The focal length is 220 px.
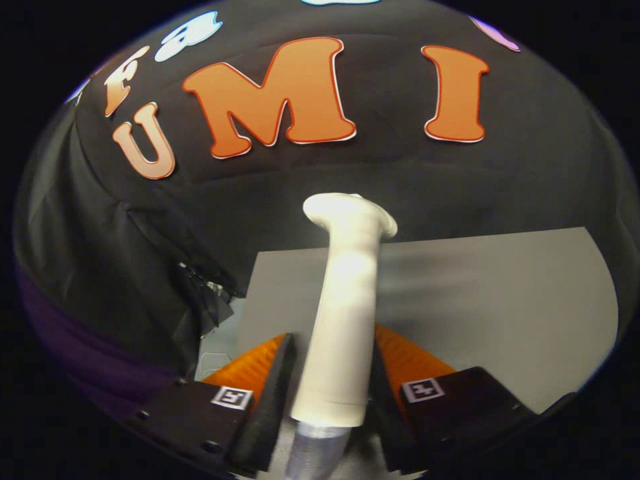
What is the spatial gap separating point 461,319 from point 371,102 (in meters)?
0.496

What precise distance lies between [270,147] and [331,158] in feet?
0.517

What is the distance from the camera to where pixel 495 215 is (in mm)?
577

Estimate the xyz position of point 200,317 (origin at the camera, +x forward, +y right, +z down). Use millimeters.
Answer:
(1109, -735, 526)

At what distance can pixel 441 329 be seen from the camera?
154 mm

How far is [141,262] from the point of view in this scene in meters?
0.794

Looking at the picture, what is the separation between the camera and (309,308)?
0.196m

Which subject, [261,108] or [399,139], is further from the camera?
[399,139]

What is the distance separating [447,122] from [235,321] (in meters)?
1.449

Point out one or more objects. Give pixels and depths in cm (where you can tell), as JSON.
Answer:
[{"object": "garment steamer", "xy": [341, 314]}, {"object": "grey counter", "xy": [495, 300], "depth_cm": 15.7}]

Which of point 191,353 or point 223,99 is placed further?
point 191,353

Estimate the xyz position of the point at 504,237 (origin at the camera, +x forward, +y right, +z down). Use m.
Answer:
(0.208, 0.237, -0.007)

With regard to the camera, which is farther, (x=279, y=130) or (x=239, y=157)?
(x=239, y=157)

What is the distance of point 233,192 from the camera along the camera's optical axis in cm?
62.5

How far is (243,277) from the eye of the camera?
110.6 cm

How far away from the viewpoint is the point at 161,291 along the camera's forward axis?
0.909m

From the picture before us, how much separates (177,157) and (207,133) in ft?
0.493

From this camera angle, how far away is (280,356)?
0.336 feet
